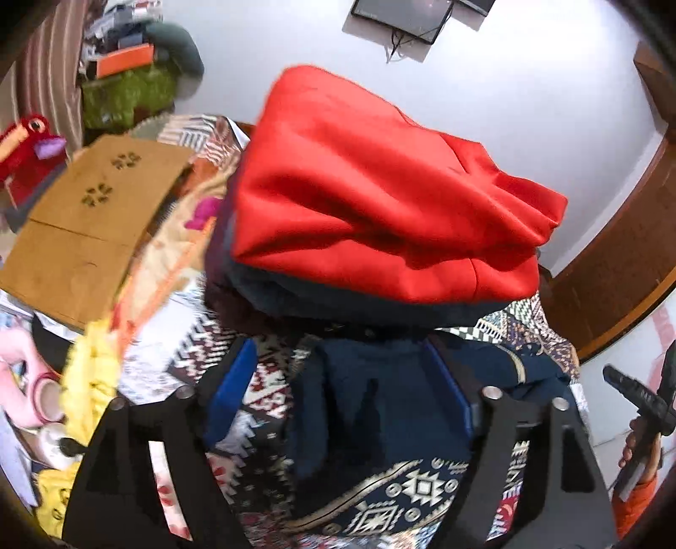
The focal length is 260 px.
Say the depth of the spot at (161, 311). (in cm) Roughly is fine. 20 cm
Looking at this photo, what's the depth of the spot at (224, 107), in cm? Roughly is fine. 113 cm
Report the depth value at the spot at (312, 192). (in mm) 109 mm
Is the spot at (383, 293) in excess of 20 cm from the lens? no
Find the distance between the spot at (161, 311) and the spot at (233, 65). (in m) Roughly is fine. 1.39 m
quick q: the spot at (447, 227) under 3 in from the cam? no
